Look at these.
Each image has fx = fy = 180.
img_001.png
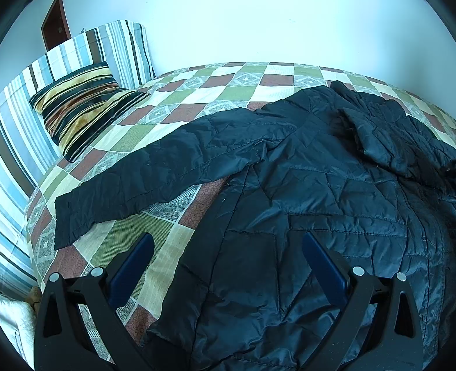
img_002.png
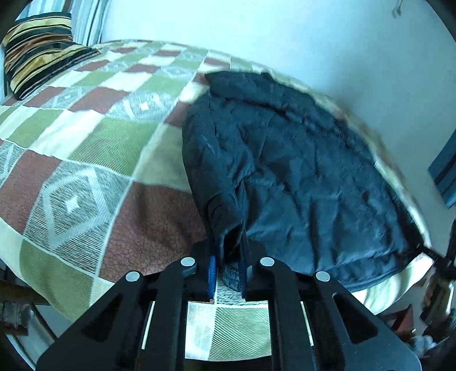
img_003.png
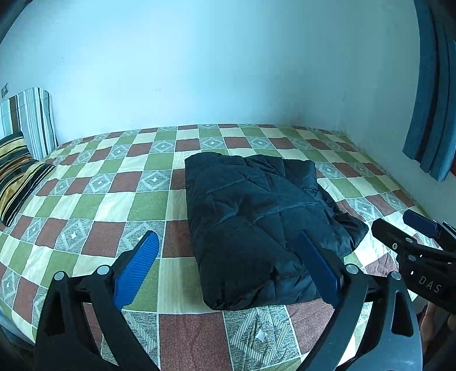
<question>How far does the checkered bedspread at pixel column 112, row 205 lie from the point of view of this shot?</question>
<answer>Along the camera's viewing axis, the checkered bedspread at pixel column 112, row 205 is 0.399 m out.</answer>
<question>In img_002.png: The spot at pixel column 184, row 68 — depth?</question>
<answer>Along the camera's viewing axis, the spot at pixel column 184, row 68 is 0.425 m out.</answer>
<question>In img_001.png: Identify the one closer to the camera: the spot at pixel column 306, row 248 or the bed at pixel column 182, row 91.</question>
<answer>Of the spot at pixel column 306, row 248 and the bed at pixel column 182, row 91, the camera is closer to the spot at pixel column 306, row 248.</answer>
